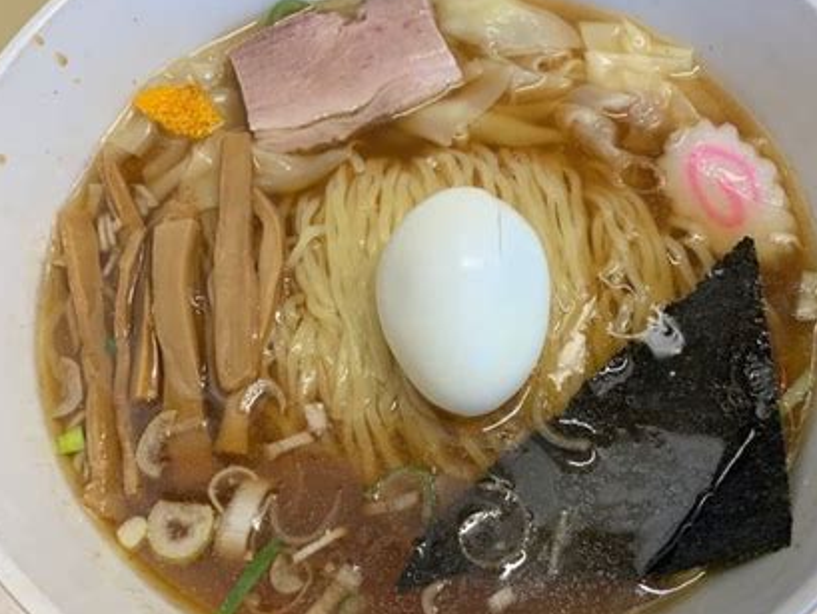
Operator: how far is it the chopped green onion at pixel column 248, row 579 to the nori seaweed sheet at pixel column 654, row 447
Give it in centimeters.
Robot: 9.9 centimeters
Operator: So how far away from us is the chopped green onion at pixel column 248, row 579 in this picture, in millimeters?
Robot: 350 millimeters
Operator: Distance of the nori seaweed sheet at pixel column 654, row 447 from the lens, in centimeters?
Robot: 35.6 centimeters
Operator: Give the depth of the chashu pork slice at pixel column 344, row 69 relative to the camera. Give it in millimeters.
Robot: 404 millimeters
